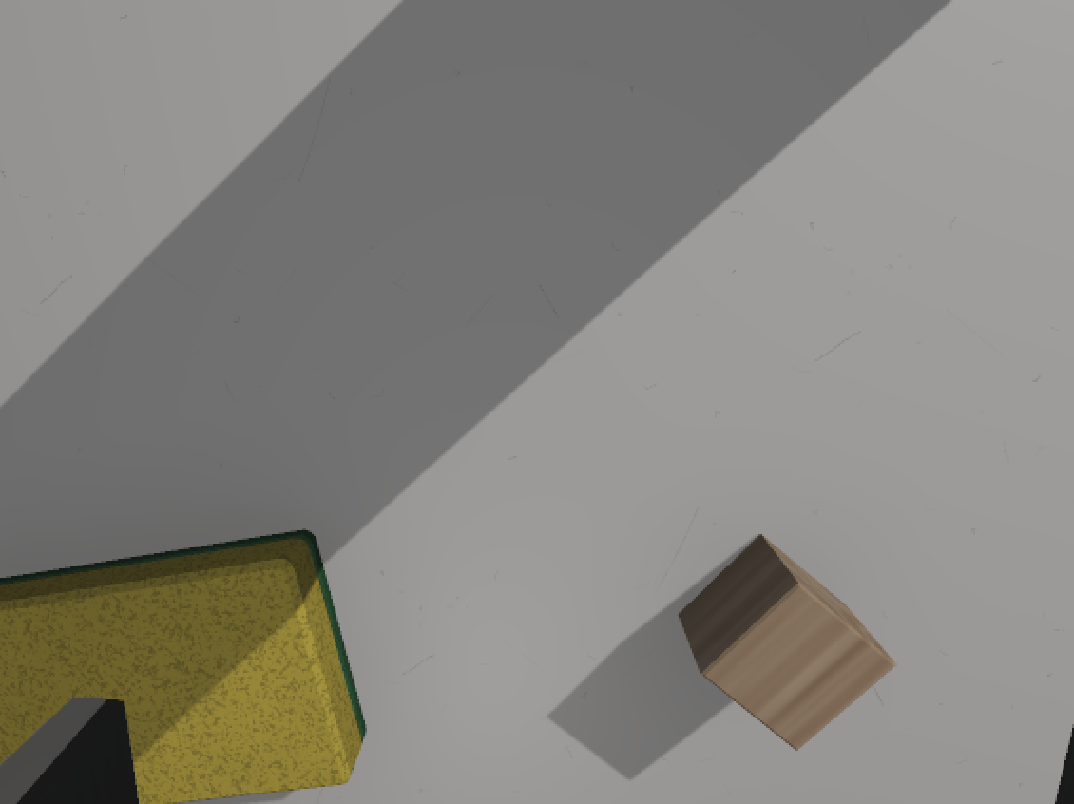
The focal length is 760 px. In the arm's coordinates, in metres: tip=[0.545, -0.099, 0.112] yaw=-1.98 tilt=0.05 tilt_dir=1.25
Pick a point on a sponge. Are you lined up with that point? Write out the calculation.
Sponge: pixel (179, 658)
Where the gripper would land: (557, 468)
Gap right in the picture ≈ -0.108 m
Gap up in the picture ≈ -0.051 m
Picture right, in the arm's axes = (cos(yaw), sin(yaw)) = (cos(-1.98), sin(-1.98)) = (-0.398, -0.917)
Picture up, in the arm's axes = (-sin(yaw), cos(yaw)) = (0.917, -0.398)
Move = gap right × picture right + gap up × picture up = -0.108 × (-0.398, -0.917) + (-0.051) × (0.917, -0.398) = (-0.004, 0.119) m
New position = tip + move = (0.545, -0.099) + (-0.004, 0.119) = (0.541, 0.020) m
Length of the move = √((-0.004)² + 0.119²) = 0.119 m
Lined up (within 0.02 m)? 0.119 ≥ 0.02, so no
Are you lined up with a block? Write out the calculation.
Block: pixel (782, 643)
Where the gripper would land: (557, 468)
Gap right in the picture ≈ 0.056 m
Gap up in the picture ≈ -0.036 m
Picture right, in the arm's axes = (cos(yaw), sin(yaw)) = (cos(-1.98), sin(-1.98)) = (-0.398, -0.917)
Picture up, in the arm's axes = (-sin(yaw), cos(yaw)) = (0.917, -0.398)
Move = gap right × picture right + gap up × picture up = 0.056 × (-0.398, -0.917) + (-0.036) × (0.917, -0.398) = (-0.055, -0.037) m
New position = tip + move = (0.545, -0.099) + (-0.055, -0.037) = (0.490, -0.136) m
Length of the move = √((-0.055)² + (-0.037)²) = 0.066 m
Lined up (within 0.02 m)? 0.066 ≥ 0.02, so no
